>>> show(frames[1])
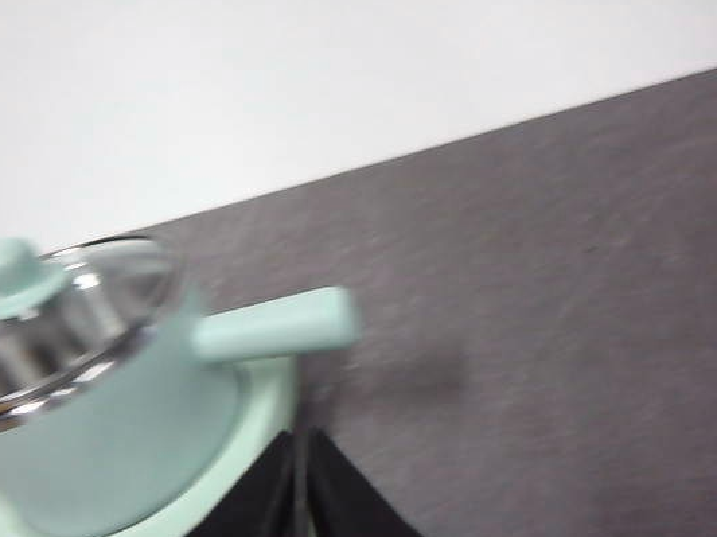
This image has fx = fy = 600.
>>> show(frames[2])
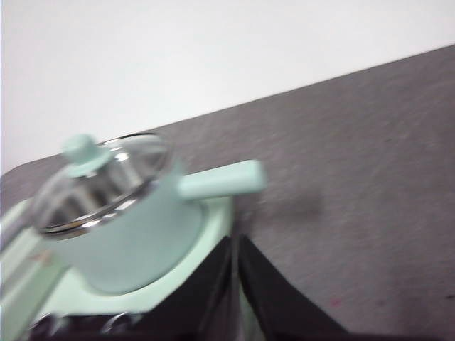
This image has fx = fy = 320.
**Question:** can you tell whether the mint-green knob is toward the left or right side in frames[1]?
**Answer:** left

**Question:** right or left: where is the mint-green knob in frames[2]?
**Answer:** left

